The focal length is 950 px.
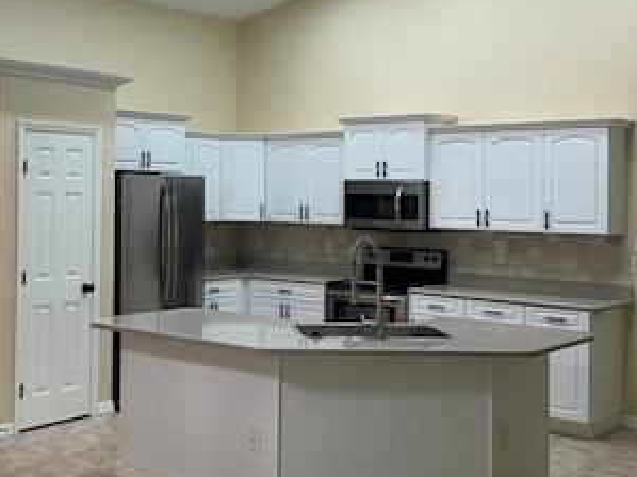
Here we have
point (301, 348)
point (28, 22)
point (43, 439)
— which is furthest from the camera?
point (28, 22)

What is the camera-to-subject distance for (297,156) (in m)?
8.07

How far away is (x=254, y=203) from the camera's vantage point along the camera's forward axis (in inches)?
326

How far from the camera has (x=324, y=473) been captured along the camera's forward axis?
4552mm

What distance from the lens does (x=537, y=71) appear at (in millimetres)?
7126

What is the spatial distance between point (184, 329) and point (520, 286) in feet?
10.6

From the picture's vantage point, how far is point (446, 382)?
4591 mm

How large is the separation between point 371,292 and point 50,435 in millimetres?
2662

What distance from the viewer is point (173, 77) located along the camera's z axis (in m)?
8.26

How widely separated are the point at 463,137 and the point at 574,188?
2.91ft

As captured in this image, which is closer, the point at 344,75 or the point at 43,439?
the point at 43,439

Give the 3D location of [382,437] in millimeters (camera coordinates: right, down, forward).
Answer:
(287, 925, 4574)

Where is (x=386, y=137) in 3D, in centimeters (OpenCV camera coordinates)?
(51, -79, 740)

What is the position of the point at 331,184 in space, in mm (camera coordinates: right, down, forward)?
(96, -451, 7867)

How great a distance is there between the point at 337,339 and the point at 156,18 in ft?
14.8

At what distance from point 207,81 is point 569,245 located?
11.6ft

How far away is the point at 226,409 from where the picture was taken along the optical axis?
15.3 feet

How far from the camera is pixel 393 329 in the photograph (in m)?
4.87

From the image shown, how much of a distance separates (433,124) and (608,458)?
262 cm

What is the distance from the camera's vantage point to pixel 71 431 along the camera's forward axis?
6.14 m

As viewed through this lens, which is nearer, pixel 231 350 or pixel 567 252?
pixel 231 350

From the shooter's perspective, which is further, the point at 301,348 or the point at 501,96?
the point at 501,96

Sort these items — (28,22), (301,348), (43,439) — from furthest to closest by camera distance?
(28,22) > (43,439) > (301,348)
